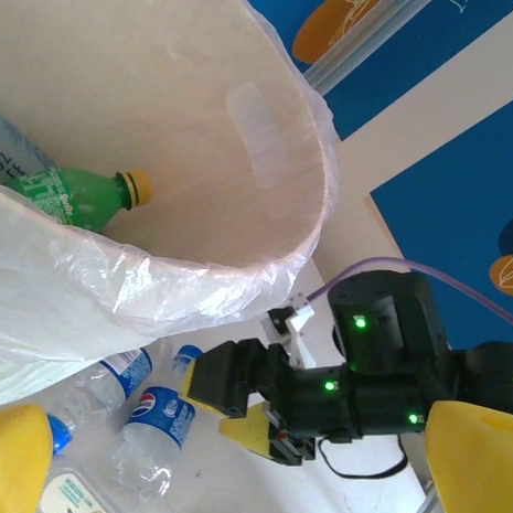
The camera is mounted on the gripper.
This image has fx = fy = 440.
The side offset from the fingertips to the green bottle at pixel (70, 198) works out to 0.120 meters to the left.
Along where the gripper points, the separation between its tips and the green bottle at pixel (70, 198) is 0.235 meters.
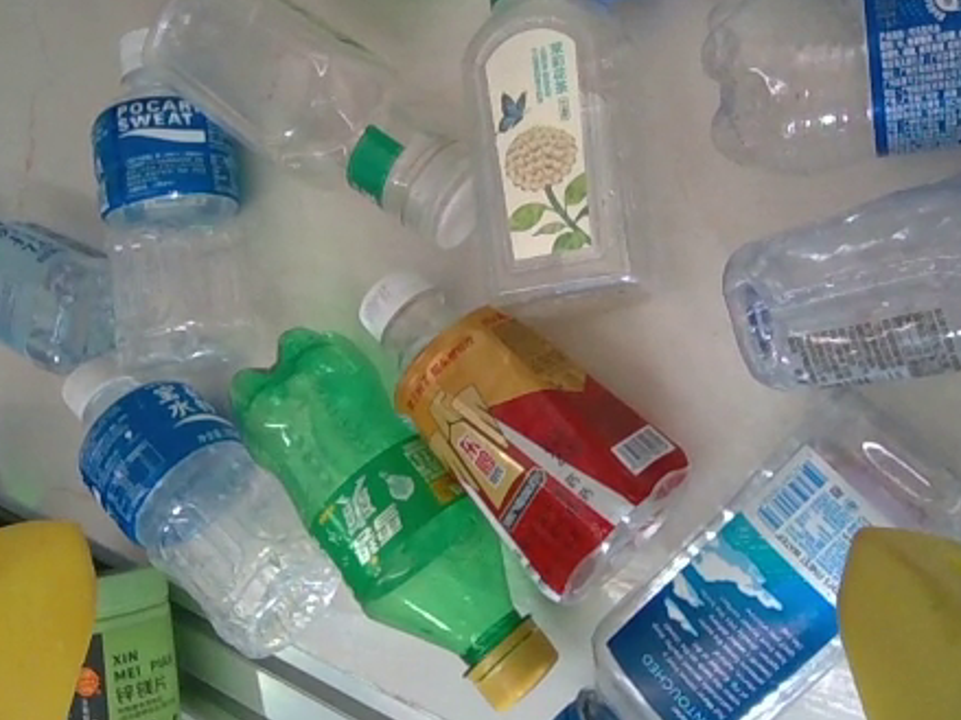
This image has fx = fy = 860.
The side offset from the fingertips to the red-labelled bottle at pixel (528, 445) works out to 0.021 meters to the right.
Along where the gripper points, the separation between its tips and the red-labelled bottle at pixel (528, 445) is 0.151 meters.
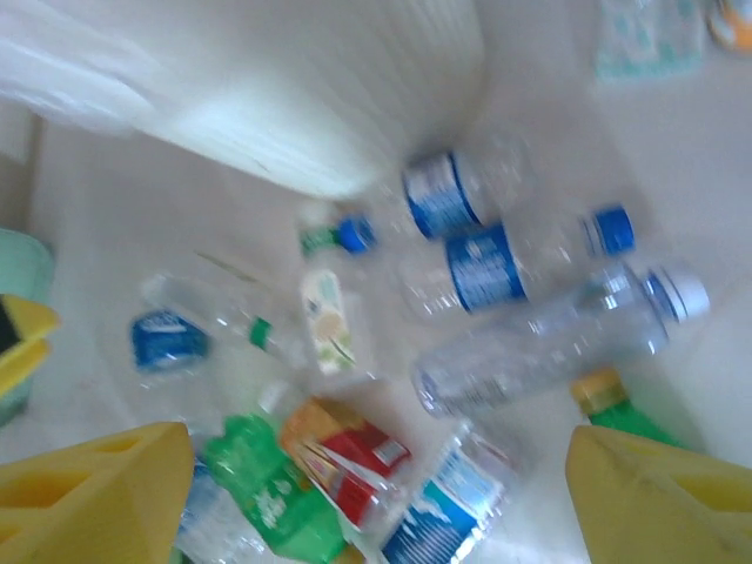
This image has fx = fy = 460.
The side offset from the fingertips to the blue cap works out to 0.144 meters to the right.
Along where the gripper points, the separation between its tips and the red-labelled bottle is 0.166 meters.
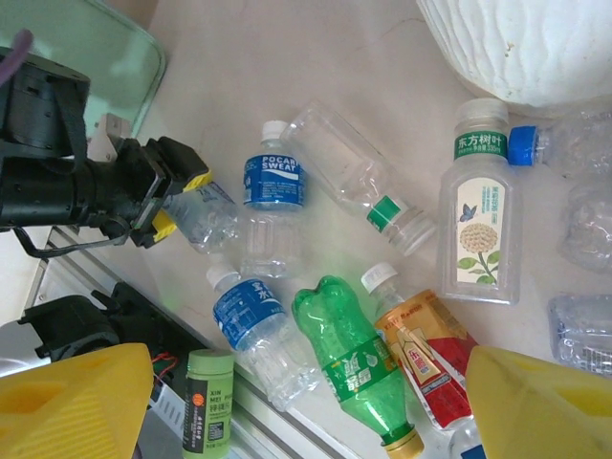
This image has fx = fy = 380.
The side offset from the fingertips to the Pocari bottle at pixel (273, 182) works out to 0.034 meters to the left.
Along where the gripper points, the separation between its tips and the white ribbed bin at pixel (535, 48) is 0.153 meters.
